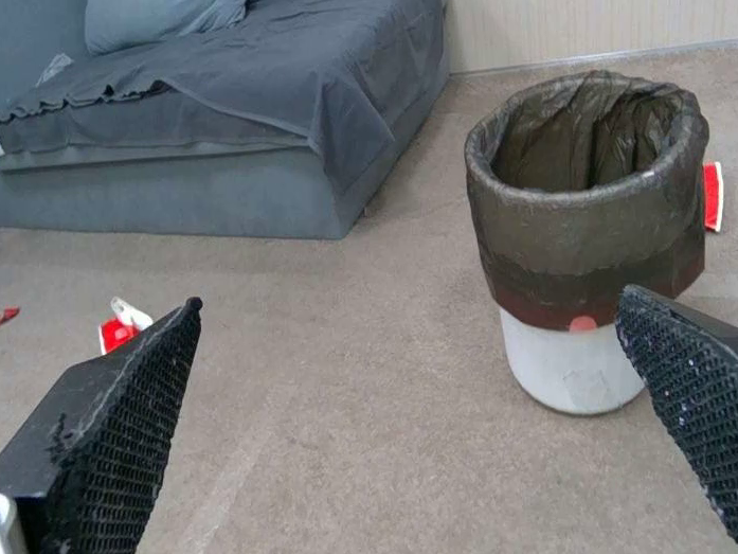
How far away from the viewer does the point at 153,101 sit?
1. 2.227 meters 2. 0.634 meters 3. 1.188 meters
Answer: 3
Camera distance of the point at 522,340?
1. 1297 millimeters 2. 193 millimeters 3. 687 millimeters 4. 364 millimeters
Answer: 3
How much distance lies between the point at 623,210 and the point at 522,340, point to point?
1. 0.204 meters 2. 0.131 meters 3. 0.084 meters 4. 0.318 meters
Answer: 1
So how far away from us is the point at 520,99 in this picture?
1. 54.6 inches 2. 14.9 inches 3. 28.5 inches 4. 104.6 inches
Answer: 3
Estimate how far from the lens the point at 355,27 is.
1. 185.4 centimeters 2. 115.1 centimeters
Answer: 2
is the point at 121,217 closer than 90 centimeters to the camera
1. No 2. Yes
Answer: 1
